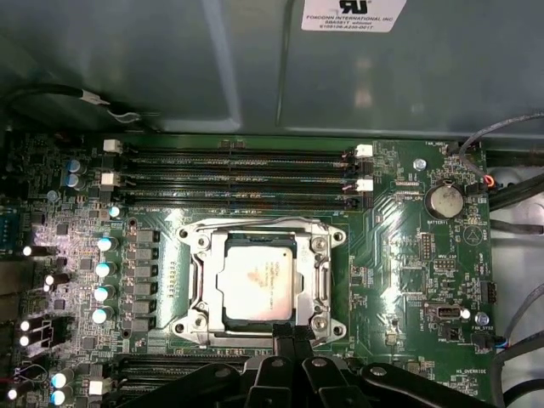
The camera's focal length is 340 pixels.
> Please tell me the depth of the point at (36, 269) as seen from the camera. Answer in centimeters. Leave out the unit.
20.1
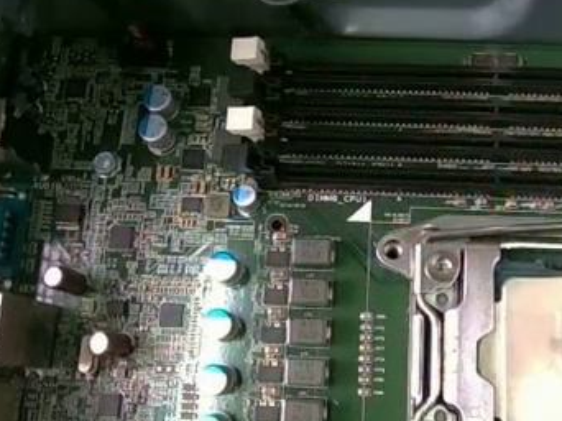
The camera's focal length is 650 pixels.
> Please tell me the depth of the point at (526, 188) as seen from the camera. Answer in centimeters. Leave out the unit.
17.1
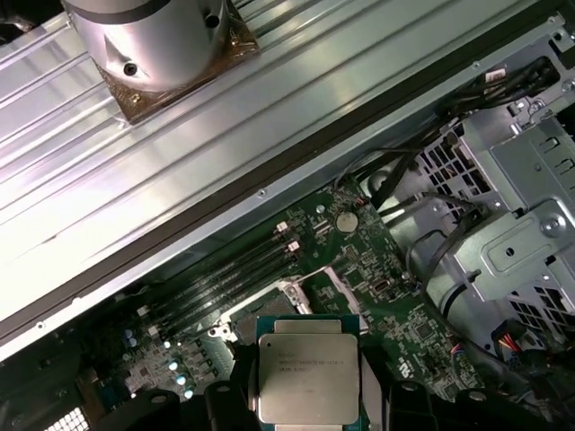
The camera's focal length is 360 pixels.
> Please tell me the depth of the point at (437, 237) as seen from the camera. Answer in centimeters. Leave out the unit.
34.7
